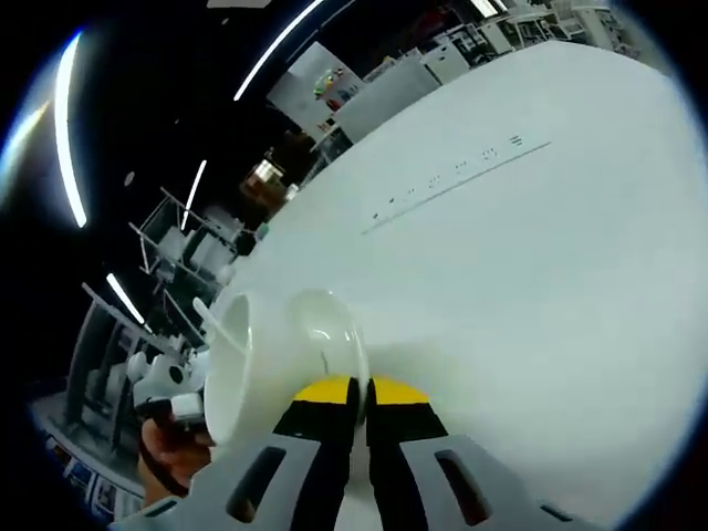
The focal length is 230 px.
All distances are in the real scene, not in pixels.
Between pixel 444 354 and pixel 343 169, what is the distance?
0.662 metres

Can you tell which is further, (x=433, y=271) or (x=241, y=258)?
(x=241, y=258)

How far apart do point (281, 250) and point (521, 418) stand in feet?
2.149

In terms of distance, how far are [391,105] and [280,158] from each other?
190.50 inches

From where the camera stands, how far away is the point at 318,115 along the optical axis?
14.235ft

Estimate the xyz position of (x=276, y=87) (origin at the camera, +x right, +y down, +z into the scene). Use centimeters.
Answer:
(-188.0, -404.3, 385.7)

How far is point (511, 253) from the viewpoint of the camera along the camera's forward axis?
0.156 metres

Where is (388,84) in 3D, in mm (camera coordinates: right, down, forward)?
(112, -704, 692)

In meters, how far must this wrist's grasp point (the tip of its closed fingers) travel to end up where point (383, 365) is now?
0.066

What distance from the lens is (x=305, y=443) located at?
0.053 m

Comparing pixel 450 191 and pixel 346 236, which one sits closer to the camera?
pixel 450 191

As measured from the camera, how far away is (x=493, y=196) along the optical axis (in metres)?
0.199

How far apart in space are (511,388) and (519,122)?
32.7 cm

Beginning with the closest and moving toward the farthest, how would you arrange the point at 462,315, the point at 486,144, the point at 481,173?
the point at 462,315 < the point at 481,173 < the point at 486,144

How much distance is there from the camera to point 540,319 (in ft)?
0.375

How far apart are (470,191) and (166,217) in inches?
125.10

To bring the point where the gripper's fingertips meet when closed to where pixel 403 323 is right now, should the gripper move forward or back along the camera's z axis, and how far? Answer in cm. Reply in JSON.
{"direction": "forward", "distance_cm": 7.1}

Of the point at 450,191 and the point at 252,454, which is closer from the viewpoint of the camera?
the point at 252,454

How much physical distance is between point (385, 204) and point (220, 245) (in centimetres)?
254.8

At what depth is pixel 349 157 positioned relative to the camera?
74.8 centimetres

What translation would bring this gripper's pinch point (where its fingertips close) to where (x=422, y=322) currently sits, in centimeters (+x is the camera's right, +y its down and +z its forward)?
(4.0, -1.0, 5.8)

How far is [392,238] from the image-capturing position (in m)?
0.287

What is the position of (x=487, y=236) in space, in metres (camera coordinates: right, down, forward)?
(0.112, -0.028, 0.182)

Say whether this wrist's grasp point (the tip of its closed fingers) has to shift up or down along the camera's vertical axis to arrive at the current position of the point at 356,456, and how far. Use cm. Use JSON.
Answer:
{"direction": "down", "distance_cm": 9.3}

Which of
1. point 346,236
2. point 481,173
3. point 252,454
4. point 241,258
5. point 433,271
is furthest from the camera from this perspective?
point 241,258

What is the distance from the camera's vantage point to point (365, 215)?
0.377 meters

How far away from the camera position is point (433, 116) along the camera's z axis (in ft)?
1.466
